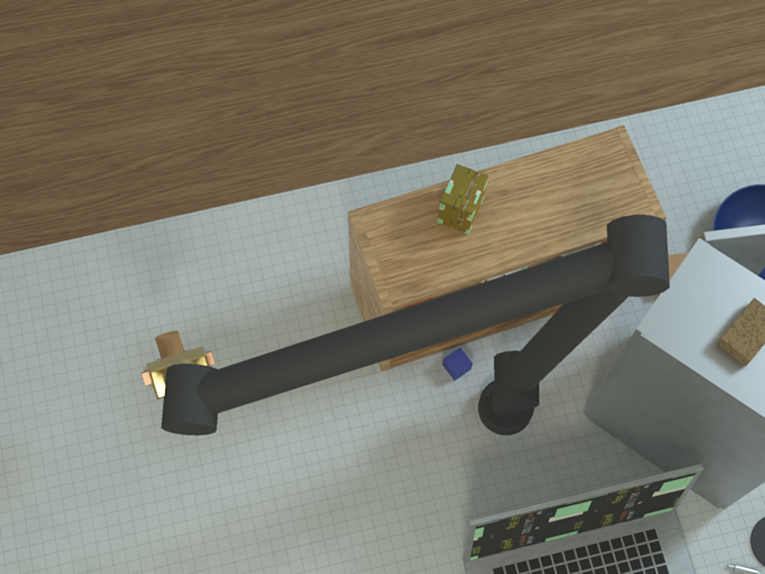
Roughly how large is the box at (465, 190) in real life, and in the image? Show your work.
Physical span ≈ 8.9 cm
Edges: (451, 226), (473, 170)
Span in pixels = √((473 - 451)² + (226 - 170)²) = 60 px
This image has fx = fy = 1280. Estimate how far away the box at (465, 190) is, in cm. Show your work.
Depth = focal length × physical span / span in pixels = 1280 × 8.9 / 60 = 189.9 cm
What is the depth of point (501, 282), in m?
1.452
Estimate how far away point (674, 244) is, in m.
2.177
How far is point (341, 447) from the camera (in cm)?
205.0
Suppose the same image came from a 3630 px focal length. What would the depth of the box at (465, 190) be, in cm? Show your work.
Depth = focal length × physical span / span in pixels = 3630 × 8.9 / 60 = 538.5 cm
